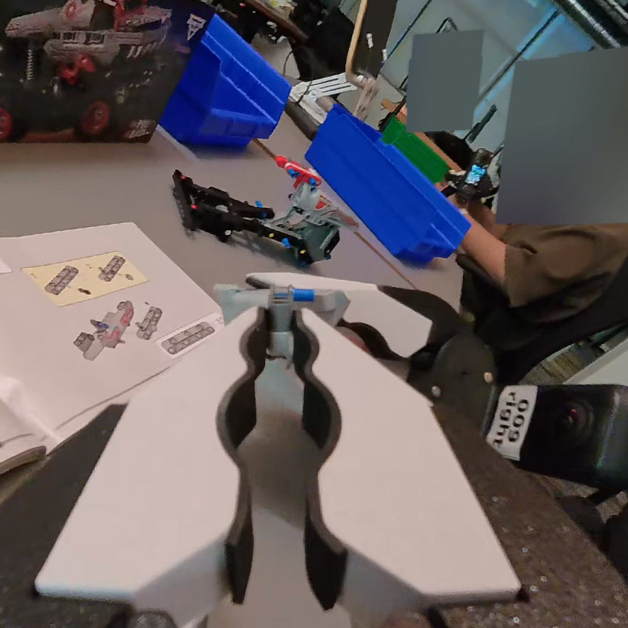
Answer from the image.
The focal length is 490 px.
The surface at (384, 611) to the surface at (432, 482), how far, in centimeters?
2.2
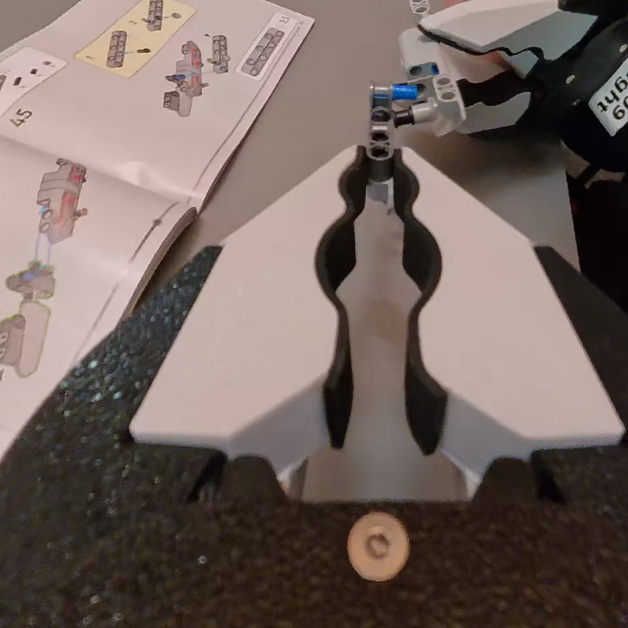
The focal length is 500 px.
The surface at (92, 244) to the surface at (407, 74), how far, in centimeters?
13.7
